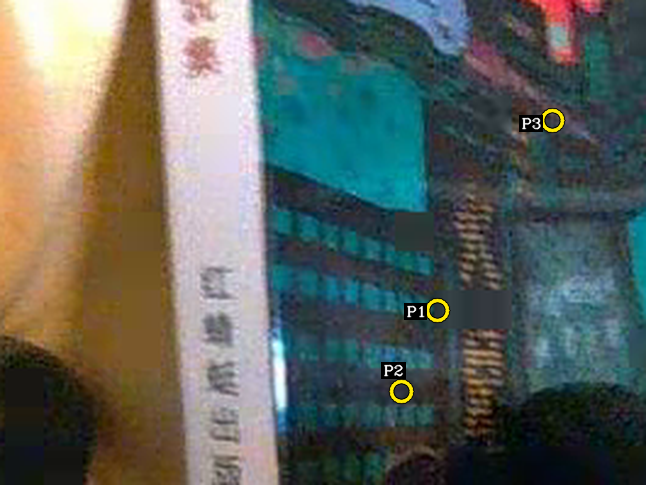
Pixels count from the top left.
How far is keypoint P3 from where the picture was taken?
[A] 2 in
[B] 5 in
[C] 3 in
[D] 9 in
[B] 5 in
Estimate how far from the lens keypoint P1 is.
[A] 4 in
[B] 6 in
[A] 4 in
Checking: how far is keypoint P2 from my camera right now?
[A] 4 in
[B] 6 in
[A] 4 in
